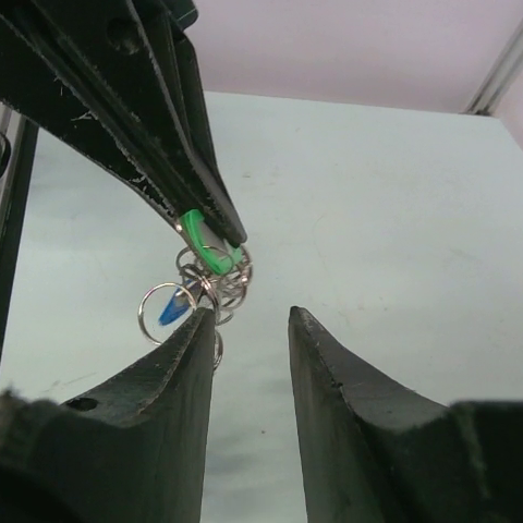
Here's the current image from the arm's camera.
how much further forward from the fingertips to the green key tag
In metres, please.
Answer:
0.013
